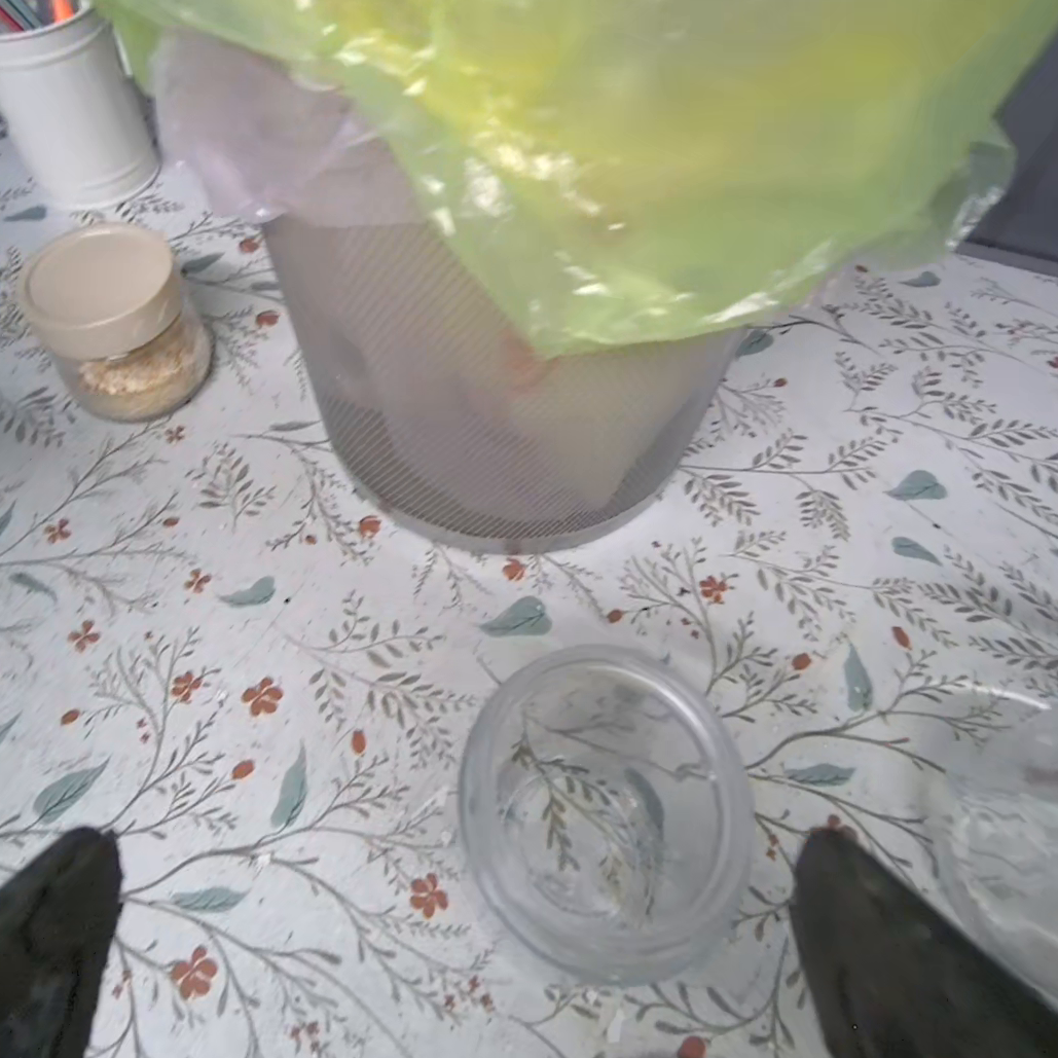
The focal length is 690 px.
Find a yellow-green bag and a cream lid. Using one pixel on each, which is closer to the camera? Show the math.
Yellow-green bag: at (681, 76), depth ~ 12.6 cm
Cream lid: at (98, 294), depth ~ 35.4 cm
Comparison: 12.6 < 35.4
Closer to the camera: yellow-green bag
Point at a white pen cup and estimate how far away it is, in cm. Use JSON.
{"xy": [50, 76], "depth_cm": 43.4}
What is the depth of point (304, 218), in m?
0.214
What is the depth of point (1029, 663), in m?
0.318
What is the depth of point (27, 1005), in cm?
7.8
